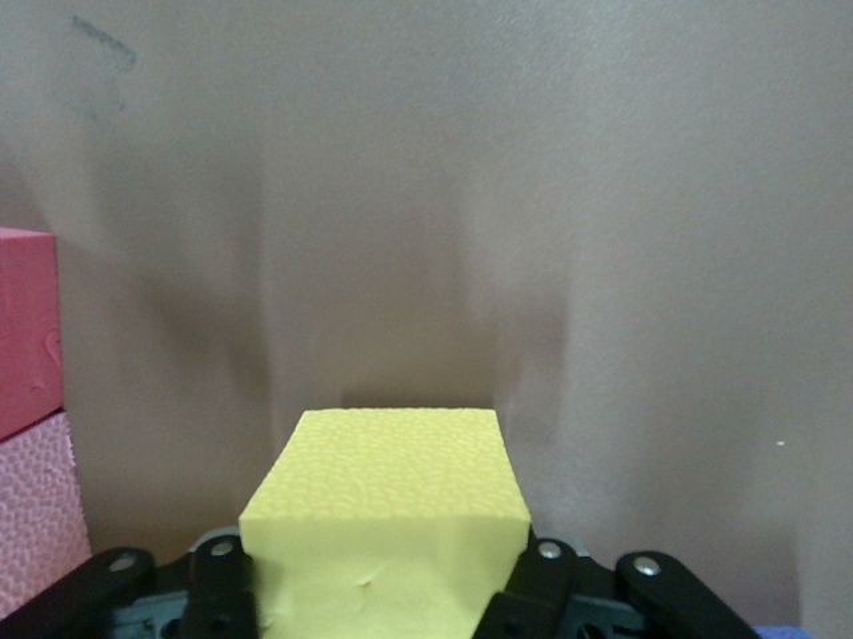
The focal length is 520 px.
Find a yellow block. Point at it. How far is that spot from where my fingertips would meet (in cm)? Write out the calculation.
Where the fingertips would meet: pixel (398, 520), depth ≈ 16.4 cm
Yellow block: pixel (383, 529), depth ≈ 10.4 cm
Ahead = object depth - fingertip depth = 10.4 - 16.4 = -6.0 cm
Right of the fingertips ≈ 0.1 cm
Down from the fingertips ≈ -2.1 cm
Total distance = √(ahead² + right² + down²) = √((-6.0)² + 0.1² + (-2.1)²) = 6.4 cm
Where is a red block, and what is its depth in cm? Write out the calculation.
Position in the image: (31, 365)
Edges: (31, 232), (31, 424)
Size in the image = 424 - 232 = 192 px
Real size ≈ 6.0 cm
Depth = focal length × real size / size in the image = 520 × 6.0 / 192 = 16.2 cm
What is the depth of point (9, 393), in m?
0.152
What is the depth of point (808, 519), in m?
0.172
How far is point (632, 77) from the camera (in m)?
0.144
